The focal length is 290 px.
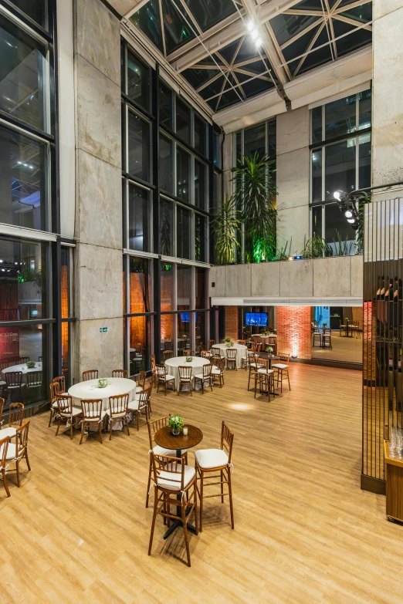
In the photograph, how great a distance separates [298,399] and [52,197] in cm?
759

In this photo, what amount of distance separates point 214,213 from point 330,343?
23.3ft

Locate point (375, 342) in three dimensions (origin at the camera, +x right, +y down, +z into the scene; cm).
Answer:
(233, 54, 390)

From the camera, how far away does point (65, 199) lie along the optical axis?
6680 mm

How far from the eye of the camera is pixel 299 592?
245 centimetres

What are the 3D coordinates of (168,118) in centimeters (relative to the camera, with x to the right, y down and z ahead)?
(-114, -640, 1013)

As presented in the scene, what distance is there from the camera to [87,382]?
6262 mm

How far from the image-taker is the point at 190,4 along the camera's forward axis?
7875mm

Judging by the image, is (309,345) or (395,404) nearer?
(395,404)

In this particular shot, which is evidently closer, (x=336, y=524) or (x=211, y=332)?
(x=336, y=524)

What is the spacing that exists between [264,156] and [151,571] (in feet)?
42.4

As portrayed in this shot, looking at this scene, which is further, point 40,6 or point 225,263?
point 225,263

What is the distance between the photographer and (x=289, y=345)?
11414mm

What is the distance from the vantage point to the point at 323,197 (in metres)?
10.9

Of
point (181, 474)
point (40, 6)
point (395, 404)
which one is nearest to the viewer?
point (181, 474)

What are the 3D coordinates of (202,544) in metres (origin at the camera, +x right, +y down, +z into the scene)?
(0.01, 2.46, 2.95)

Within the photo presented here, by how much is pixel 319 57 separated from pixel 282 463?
12332 mm

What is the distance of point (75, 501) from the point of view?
3.56 metres

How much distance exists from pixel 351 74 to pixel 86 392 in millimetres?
12276

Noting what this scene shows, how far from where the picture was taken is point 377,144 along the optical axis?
414cm

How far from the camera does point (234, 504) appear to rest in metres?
3.53

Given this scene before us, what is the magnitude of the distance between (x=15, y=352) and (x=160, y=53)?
9780mm

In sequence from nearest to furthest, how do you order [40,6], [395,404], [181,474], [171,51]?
[181,474] < [395,404] < [40,6] < [171,51]
